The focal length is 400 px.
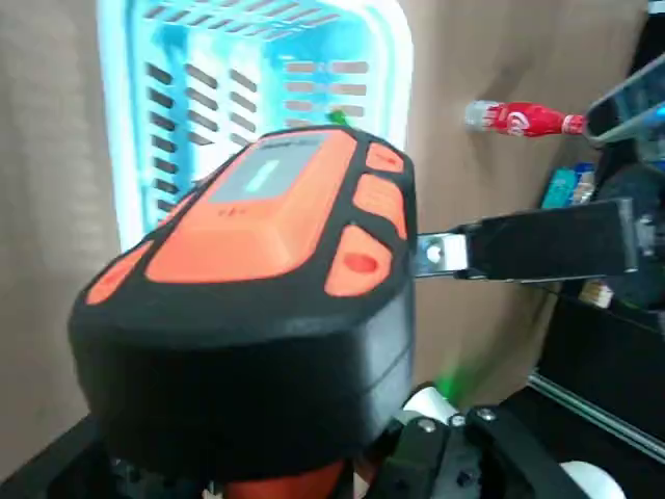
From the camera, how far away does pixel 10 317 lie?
1.244 ft

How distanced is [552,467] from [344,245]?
0.213 ft

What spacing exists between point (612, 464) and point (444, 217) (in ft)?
3.270

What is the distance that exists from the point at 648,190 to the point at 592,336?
48.77 inches

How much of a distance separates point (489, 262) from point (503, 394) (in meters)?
1.238

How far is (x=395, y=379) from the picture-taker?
0.225ft

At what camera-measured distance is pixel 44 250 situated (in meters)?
0.378

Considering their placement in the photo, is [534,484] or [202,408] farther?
[534,484]

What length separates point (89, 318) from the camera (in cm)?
6.2

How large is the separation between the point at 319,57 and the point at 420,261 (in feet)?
0.898

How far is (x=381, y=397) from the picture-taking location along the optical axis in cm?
6.7

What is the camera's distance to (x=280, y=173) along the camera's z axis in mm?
99

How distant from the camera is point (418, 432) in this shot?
101 millimetres

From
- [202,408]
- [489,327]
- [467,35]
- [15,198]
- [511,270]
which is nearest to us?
[202,408]

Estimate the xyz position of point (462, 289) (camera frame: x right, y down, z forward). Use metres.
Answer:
(0.286, 0.076, 0.894)

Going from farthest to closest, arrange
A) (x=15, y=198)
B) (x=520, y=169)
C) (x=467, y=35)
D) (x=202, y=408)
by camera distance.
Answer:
1. (x=520, y=169)
2. (x=467, y=35)
3. (x=15, y=198)
4. (x=202, y=408)

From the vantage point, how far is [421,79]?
602mm

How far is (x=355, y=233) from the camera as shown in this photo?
0.252ft

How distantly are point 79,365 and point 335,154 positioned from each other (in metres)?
0.075

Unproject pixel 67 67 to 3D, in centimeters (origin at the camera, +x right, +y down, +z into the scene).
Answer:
(-23.0, -16.2, 34.4)

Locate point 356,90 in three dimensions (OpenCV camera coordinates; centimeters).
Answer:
(2.1, -15.0, 36.8)

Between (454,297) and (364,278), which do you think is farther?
(454,297)

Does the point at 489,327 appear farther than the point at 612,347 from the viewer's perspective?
No
